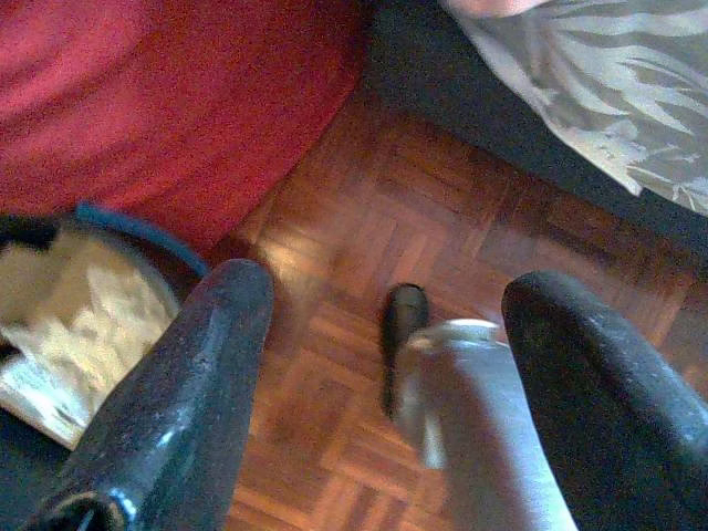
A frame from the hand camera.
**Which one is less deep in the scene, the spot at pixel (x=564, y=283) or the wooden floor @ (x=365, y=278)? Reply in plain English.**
Should be the spot at pixel (x=564, y=283).

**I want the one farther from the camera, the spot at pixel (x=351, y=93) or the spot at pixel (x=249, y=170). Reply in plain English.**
Looks like the spot at pixel (x=351, y=93).

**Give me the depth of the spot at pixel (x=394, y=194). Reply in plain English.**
I'd estimate 64.9 centimetres.

